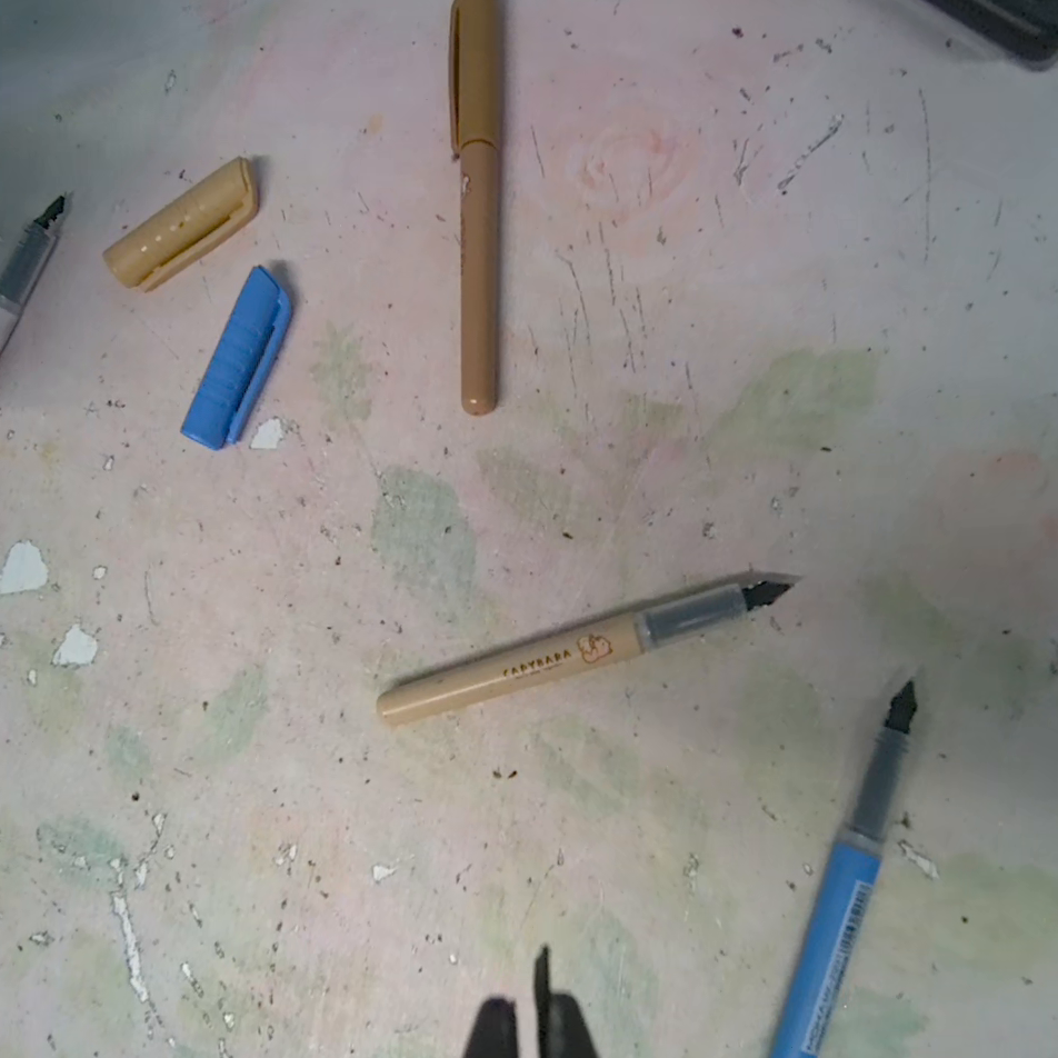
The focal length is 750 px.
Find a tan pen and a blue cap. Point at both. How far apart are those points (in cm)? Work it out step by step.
Tan pen: at (473, 17), depth ≈ 24.2 cm
Blue cap: at (245, 356), depth ≈ 24.6 cm
Offset across the image ≈ 12.6 cm
Depth offset = 24.6 - 24.2 = 0.4 cm
Distance = √(offset across the image² + depth offset²) = √(12.6² + 0.4²) = 12.6 cm
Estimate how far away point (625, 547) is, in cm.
22.4
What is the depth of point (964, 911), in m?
0.196
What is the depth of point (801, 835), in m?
0.205
